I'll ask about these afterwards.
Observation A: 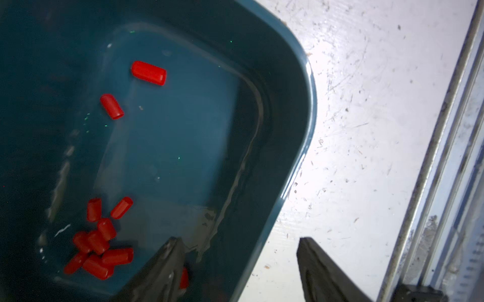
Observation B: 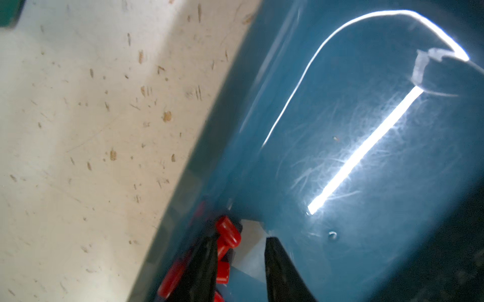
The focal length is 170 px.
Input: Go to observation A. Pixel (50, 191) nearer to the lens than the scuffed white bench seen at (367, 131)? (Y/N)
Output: Y
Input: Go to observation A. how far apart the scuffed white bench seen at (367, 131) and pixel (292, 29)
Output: 0.119 m
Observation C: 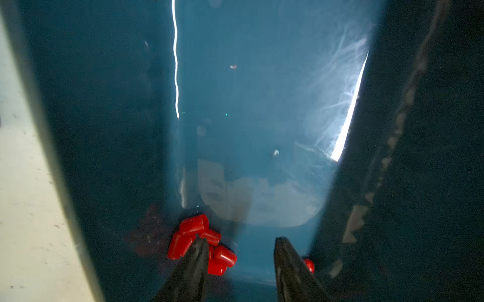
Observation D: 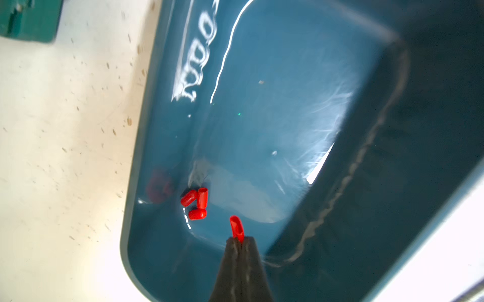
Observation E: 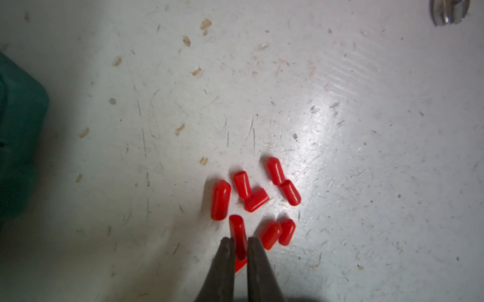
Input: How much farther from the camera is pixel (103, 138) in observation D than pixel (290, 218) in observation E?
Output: 0.035 m
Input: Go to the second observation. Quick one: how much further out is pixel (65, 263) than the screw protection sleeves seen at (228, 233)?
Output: 0.031 m
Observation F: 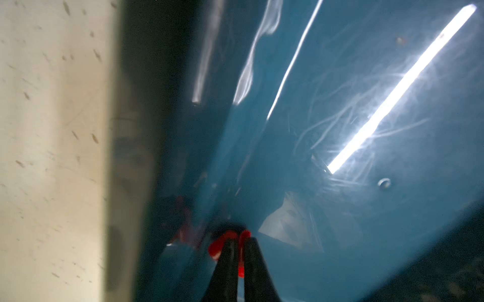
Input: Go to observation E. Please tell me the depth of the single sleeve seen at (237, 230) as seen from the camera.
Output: 0.111 m
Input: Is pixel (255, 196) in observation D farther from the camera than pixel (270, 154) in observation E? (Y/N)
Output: Y
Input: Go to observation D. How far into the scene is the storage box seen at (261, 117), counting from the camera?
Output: 0.143 m
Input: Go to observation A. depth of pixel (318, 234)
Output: 0.184 m
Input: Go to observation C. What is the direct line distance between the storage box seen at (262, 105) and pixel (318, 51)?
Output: 0.040 m
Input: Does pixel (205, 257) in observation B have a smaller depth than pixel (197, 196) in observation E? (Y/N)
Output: Y
